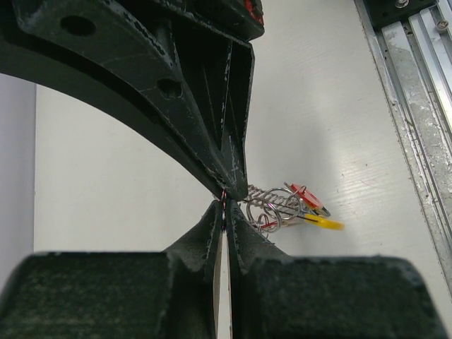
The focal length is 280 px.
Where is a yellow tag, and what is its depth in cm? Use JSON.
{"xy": [326, 224], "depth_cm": 33.9}
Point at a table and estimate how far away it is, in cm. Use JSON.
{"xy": [339, 106], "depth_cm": 35.5}
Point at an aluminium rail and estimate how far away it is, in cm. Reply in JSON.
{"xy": [417, 106], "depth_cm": 31.9}
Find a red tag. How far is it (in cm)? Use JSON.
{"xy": [306, 195], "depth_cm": 35.1}
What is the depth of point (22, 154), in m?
0.630
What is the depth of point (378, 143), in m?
0.329
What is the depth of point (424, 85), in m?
0.320
